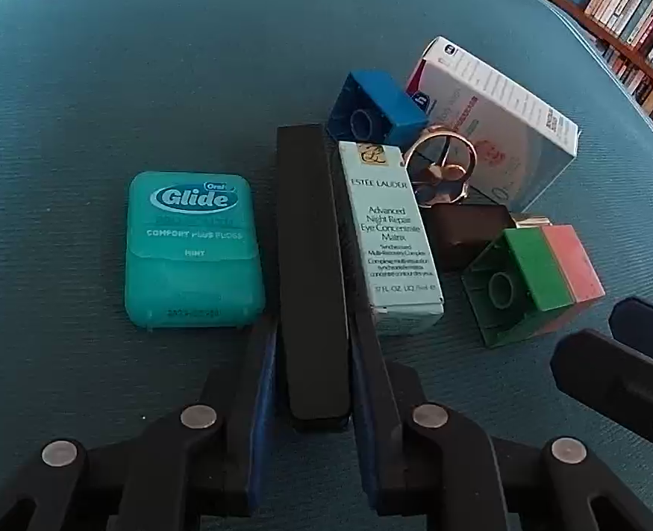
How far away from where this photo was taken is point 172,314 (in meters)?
0.125

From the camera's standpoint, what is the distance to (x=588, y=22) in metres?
1.088

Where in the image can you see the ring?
[441,163]

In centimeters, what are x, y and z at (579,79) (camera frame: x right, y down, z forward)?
(22.5, -15.5, 33.4)

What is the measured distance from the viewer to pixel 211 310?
0.418 ft

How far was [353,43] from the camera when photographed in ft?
0.812

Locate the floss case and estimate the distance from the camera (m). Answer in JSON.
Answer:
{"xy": [195, 251], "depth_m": 0.133}

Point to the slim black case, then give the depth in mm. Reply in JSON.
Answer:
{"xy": [311, 264], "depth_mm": 131}

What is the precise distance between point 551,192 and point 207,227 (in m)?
0.184

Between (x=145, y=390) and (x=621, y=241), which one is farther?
(x=621, y=241)

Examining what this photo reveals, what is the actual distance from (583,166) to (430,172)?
0.145 meters

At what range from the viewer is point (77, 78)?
6.86 inches

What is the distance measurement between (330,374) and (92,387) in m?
0.068

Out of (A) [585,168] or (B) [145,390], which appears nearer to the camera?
(B) [145,390]

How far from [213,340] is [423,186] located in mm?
100

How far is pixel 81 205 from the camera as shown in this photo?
0.144 meters

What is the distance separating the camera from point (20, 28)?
18.2 cm

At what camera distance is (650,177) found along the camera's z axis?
28.3cm

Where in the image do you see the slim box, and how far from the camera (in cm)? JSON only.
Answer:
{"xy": [393, 234], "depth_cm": 14.7}

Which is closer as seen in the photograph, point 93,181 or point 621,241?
point 93,181

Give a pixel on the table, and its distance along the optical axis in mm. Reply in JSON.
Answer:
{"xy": [16, 130], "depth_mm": 150}

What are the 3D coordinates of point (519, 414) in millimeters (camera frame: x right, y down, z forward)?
(71, 57, 154)
